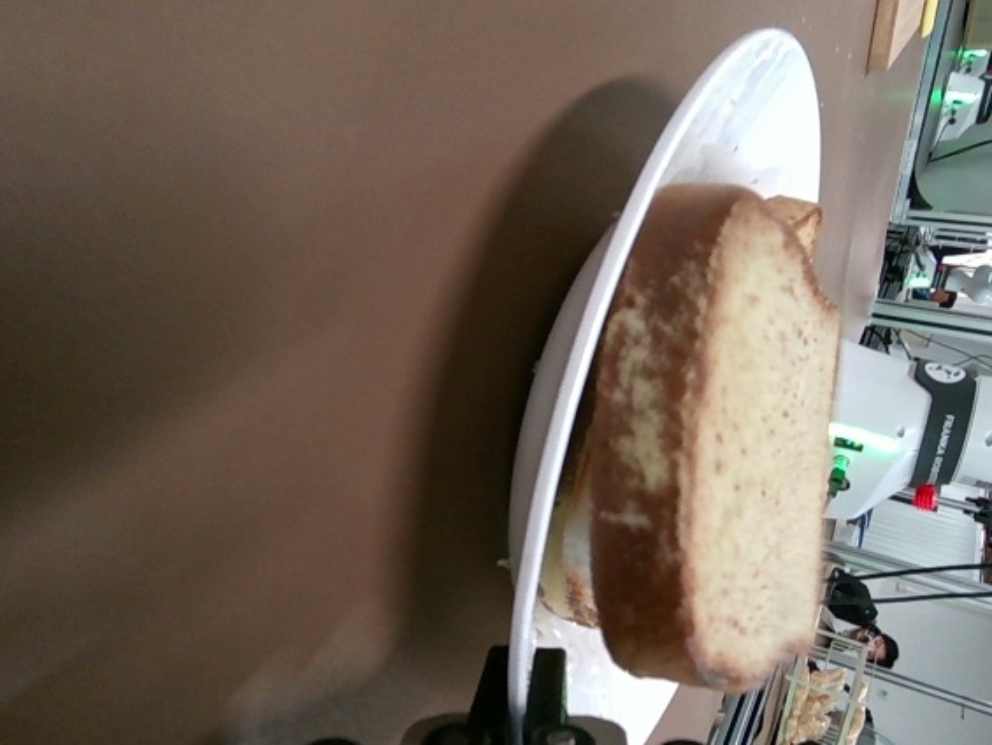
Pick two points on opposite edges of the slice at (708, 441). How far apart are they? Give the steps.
True size ~ 9.9 cm
Opposite edges: (692, 682), (727, 187)
Apparent size = sqrt((727 - 692)**2 + (682 - 187)**2) = 496 px
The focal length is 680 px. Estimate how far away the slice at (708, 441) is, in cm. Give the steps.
Distance = focal length * true size / apparent size = 680 * 9.9 / 496 = 13.6 cm
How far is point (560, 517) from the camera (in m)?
0.14
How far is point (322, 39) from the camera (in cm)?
9.6
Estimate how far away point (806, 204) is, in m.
0.23
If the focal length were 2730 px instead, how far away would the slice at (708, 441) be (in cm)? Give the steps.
Distance = focal length * true size / apparent size = 2730 * 9.9 / 496 = 54.5 cm
